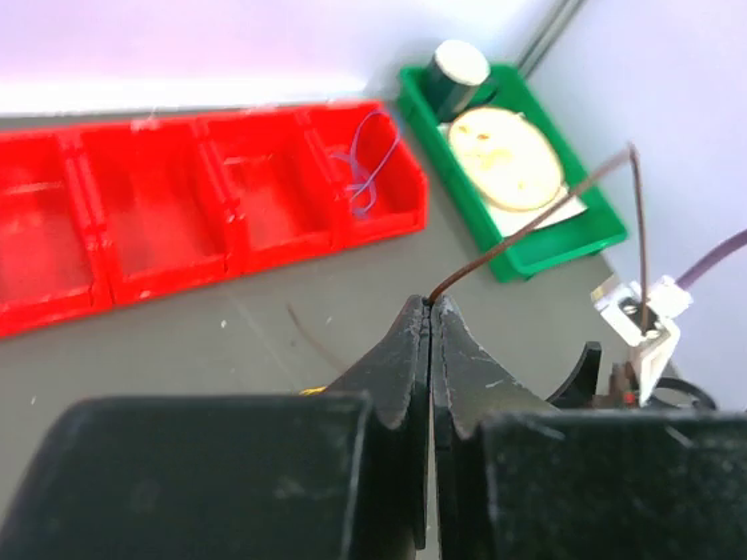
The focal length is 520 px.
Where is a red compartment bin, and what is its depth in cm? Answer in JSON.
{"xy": [50, 274], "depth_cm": 50.2}
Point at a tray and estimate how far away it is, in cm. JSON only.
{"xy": [132, 212], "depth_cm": 56.4}
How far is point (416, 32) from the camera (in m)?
0.790
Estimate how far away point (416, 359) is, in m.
0.096
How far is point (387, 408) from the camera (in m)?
0.072
